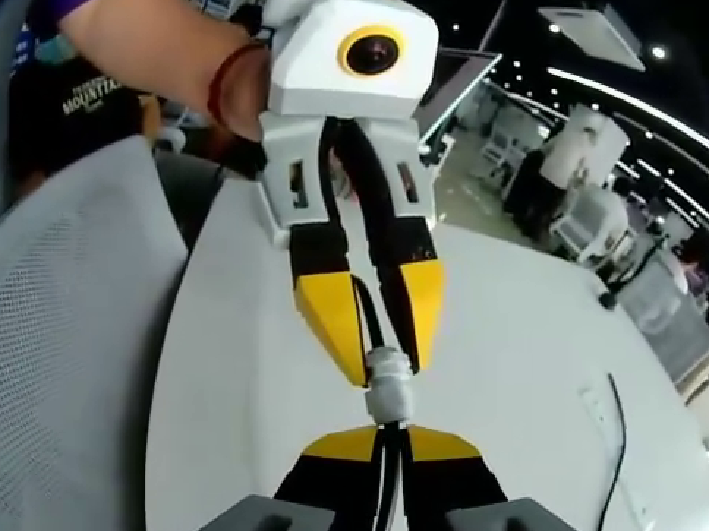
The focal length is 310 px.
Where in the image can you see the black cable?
(390,480)

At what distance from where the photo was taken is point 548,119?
12.026 feet

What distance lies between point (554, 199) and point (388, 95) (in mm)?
3524

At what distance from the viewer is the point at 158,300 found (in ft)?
0.953

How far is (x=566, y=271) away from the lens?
76.6 cm

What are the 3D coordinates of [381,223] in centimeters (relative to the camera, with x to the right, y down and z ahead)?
(1.3, -2.0, 14.5)

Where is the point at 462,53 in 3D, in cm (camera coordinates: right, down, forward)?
(22.1, -46.7, 52.7)

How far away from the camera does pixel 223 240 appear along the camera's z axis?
1.288 feet

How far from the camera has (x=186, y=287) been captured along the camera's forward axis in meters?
0.312

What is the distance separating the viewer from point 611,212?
2131 millimetres

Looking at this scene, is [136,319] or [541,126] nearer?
[136,319]

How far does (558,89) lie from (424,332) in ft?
17.474

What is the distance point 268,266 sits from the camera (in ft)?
1.256

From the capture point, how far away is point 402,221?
14.2cm

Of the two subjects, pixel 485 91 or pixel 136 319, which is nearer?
pixel 136 319

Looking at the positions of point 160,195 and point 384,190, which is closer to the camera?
point 384,190

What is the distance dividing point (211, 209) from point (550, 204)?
344.8 cm

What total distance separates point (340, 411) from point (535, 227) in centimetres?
350.1
